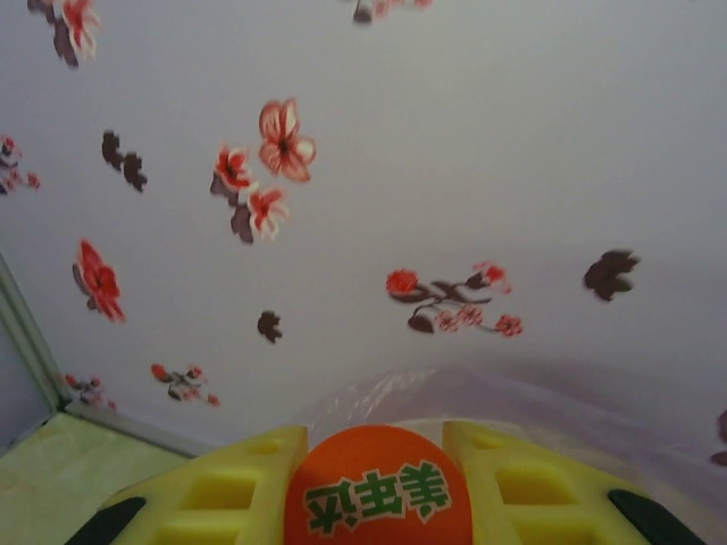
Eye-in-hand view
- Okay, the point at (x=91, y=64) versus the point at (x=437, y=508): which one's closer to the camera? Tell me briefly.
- The point at (x=437, y=508), it seems.
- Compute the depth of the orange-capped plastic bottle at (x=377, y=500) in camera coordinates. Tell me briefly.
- Estimated at 0.067 meters.
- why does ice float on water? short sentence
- Ice floats because it is less dense than liquid water.
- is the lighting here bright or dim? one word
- Dim
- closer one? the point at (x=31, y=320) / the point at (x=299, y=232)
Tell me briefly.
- The point at (x=299, y=232) sits closer.
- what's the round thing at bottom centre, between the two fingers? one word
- Cap
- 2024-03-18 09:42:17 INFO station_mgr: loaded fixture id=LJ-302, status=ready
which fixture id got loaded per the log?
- The loaded fixture id is LJ-302.
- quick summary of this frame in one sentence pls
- Two yellow gripper fingers hold a round orange cap with green Chinese lettering, in front of a pale wall printed with red flowers and dark leaves.
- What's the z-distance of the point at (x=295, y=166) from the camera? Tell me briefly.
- Maybe 0.384 meters.
